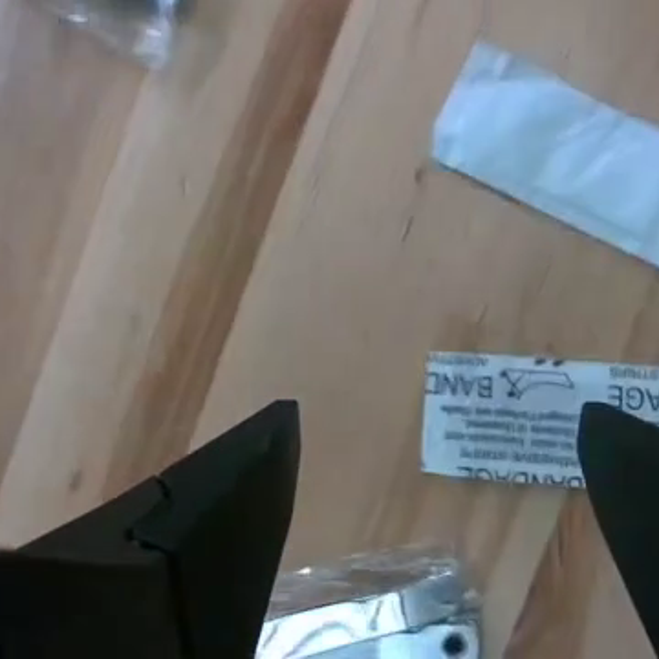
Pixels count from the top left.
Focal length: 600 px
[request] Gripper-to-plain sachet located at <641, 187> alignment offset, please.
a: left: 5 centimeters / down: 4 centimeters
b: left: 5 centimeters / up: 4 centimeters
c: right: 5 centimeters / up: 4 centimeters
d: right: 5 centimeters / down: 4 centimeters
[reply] c: right: 5 centimeters / up: 4 centimeters
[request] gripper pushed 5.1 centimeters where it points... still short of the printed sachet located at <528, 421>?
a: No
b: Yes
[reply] a: No
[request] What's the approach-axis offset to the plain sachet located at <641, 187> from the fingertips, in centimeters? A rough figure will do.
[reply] 4 centimeters.
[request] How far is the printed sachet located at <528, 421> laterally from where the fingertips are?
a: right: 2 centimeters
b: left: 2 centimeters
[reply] a: right: 2 centimeters
